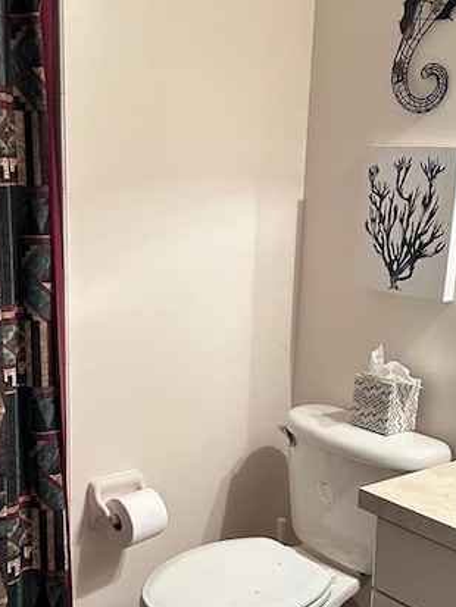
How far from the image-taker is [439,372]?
7.41 ft

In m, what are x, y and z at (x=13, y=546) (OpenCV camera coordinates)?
(-0.48, 0.55, 2.07)

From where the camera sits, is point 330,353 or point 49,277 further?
point 330,353

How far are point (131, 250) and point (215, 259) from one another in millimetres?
261

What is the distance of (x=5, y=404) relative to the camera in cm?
200

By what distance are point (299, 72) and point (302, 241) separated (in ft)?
1.45

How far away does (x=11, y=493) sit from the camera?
2.05 metres

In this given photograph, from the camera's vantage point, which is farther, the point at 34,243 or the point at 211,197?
the point at 211,197

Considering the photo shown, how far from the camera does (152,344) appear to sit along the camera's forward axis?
91.1 inches

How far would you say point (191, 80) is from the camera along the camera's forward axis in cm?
229

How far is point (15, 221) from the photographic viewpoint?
78.8 inches

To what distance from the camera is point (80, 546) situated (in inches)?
88.4

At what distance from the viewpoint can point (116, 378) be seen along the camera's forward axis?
88.9 inches

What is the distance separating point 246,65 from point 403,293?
2.26 feet

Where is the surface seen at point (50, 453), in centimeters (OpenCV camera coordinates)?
(-40, 34, 207)

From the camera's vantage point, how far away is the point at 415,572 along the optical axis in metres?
1.71

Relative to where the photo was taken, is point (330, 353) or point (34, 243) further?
point (330, 353)

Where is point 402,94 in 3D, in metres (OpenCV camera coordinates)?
(0.41, -0.49, 2.29)

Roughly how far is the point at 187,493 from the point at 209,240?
0.67 meters

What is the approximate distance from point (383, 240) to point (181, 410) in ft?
2.17

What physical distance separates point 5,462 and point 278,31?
128 centimetres
